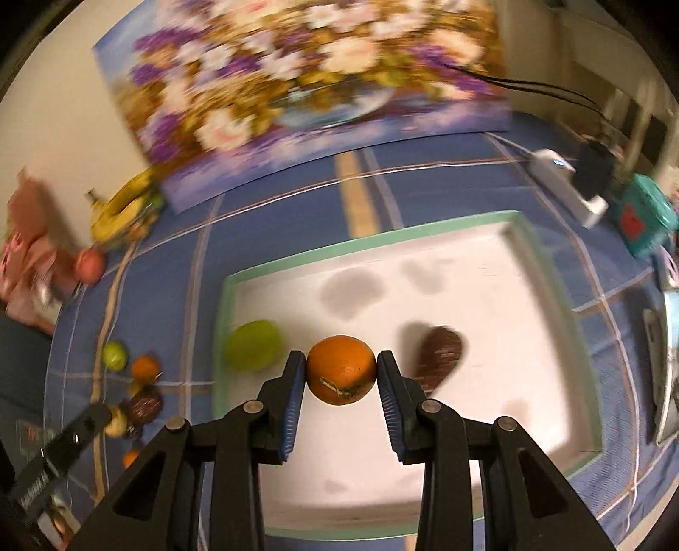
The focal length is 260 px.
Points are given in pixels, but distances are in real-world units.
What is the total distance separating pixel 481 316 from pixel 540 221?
0.14 m

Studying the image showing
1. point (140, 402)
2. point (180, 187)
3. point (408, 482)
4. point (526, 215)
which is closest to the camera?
point (408, 482)

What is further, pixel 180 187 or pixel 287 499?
pixel 180 187

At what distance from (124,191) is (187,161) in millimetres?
157

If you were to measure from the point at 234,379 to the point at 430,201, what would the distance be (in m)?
0.26

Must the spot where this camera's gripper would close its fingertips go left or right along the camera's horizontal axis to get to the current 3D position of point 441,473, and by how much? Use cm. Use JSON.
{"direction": "right", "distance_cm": 2.5}

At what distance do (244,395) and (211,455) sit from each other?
0.15m

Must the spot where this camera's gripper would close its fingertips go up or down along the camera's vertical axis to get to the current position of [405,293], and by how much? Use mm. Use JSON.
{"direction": "up", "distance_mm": 34}

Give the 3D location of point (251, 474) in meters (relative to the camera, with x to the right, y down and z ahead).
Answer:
(-0.022, 0.046, 0.051)

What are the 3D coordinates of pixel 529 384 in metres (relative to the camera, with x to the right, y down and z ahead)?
(0.150, 0.073, 0.154)

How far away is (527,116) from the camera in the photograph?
1.061 ft

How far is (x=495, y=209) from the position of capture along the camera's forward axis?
235 millimetres

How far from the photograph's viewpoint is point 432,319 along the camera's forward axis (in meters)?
0.20

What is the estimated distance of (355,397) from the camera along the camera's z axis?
0.11m

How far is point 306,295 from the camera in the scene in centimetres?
23.8

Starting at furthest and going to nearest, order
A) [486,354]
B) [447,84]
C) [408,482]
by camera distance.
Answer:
[447,84], [486,354], [408,482]

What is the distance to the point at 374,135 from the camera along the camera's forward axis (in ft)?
1.05

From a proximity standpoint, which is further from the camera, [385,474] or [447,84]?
[447,84]

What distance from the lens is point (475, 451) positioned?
2.51 inches

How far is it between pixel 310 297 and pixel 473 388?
16.0cm

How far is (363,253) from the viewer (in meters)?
0.23

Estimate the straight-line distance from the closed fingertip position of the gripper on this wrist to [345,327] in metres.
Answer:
0.09

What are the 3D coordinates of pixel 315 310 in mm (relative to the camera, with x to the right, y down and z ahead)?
(-20, 18, 229)

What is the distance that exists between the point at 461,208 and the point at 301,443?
0.27m

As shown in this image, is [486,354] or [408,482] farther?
[486,354]

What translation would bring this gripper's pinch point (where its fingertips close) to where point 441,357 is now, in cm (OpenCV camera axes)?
(6.8, 0.8, 3.1)

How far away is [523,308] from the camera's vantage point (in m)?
0.18
